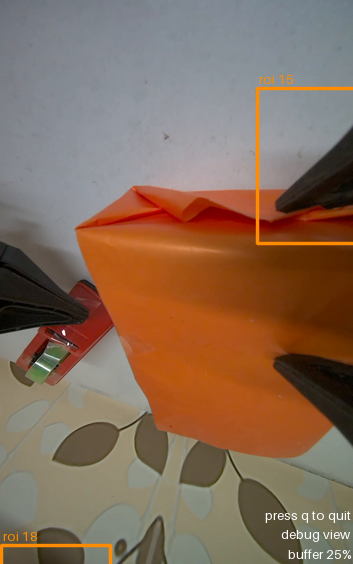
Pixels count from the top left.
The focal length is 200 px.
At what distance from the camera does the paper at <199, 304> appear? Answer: 95 mm
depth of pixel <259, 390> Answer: 125 mm
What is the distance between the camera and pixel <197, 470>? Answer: 384 mm
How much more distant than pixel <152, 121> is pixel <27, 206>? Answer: 68 mm
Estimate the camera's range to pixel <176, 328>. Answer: 111 mm
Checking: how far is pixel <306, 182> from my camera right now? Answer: 72 mm
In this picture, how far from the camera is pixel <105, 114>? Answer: 126 mm
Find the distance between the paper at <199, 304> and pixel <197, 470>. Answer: 461 mm
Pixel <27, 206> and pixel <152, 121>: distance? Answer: 141 mm
